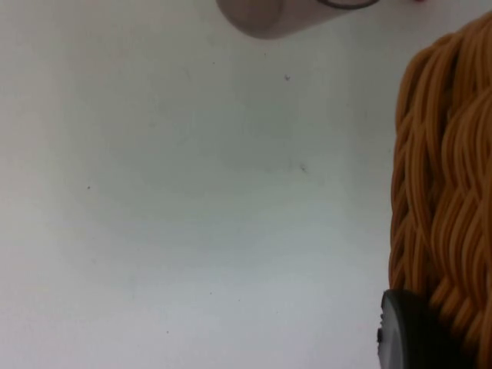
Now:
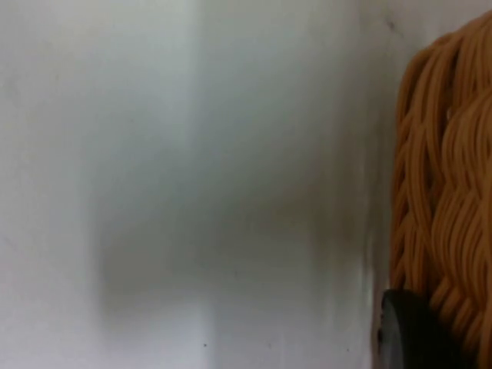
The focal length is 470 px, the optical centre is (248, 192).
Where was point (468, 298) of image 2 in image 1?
on the gripper
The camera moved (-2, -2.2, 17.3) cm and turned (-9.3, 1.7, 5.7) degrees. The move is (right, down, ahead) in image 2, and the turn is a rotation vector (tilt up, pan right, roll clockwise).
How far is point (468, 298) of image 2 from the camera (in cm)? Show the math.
In image 1: it moves with the camera, so can't triangulate
Depth by eye ≈ 9.0 cm
